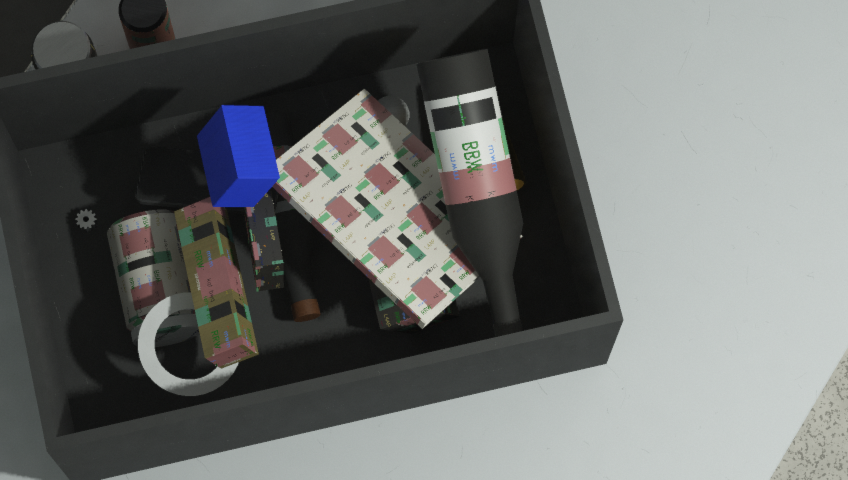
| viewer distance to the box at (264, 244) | 8.6 feet |
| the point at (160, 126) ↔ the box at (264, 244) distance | 0.9 feet |
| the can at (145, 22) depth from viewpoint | 8.9 feet |
